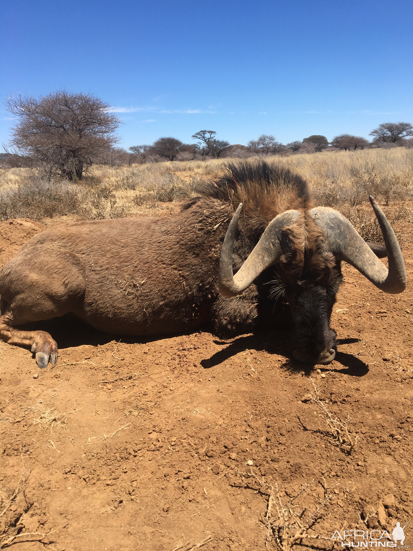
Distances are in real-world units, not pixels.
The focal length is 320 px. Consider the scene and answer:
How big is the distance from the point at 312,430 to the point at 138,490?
1303 mm

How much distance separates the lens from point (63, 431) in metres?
2.67

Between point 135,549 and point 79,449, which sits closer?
point 135,549

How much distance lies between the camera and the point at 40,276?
368 cm

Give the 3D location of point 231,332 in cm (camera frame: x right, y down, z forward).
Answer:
(30, 69, 383)

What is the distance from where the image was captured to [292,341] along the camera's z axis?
137 inches

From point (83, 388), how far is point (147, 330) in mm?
1029

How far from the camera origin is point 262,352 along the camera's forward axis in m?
3.39

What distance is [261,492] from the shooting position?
201 cm

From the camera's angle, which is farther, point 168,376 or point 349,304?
point 349,304

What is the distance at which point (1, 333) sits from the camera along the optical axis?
4137mm

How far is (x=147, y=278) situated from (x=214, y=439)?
2.00 m

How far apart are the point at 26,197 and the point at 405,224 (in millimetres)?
10170

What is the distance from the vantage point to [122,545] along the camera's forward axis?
5.98 feet

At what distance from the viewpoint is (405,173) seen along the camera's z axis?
449 inches

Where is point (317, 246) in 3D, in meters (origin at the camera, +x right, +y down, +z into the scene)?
(1.01, -0.26, 2.88)

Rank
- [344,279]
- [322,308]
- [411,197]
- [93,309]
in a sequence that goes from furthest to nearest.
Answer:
1. [411,197]
2. [344,279]
3. [93,309]
4. [322,308]

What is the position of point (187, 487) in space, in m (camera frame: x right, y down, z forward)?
(-0.13, 1.42, 2.11)

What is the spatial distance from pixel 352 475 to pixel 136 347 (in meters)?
2.68

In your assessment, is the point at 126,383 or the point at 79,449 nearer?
the point at 79,449

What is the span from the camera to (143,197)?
1126 centimetres

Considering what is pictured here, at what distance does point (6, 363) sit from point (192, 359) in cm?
220

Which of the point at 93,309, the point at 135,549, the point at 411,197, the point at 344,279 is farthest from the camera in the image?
the point at 411,197
